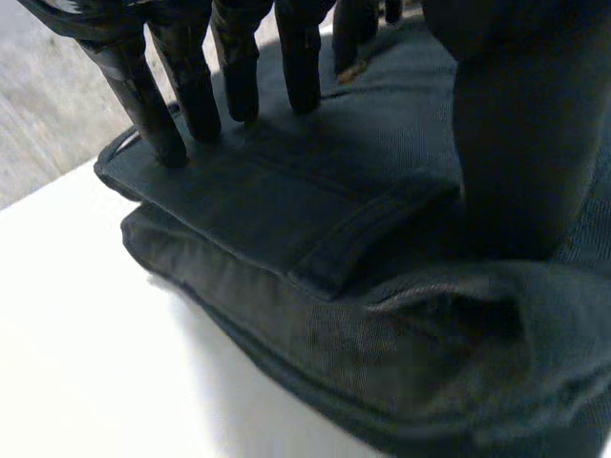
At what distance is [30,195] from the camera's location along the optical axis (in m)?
0.489

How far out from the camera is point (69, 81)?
1.707 ft

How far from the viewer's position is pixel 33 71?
49.2 cm

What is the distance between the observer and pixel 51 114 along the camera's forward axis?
1.688ft

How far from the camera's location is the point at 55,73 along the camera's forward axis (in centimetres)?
50.9

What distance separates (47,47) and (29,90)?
0.063m

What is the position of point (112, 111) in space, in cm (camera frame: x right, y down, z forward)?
(-29.5, -18.4, 56.5)

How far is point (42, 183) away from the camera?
0.524 m

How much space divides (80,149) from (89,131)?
30 millimetres

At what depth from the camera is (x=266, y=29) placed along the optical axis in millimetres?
713

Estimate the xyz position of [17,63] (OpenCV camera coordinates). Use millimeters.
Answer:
(-373, -218, 481)

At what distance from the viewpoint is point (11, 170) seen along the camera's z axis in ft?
1.633

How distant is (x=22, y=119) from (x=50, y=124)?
31mm

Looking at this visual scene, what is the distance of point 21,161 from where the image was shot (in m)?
0.503

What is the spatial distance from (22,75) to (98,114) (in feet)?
0.316

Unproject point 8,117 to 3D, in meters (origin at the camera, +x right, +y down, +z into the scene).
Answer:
(-0.389, -0.149, 0.485)
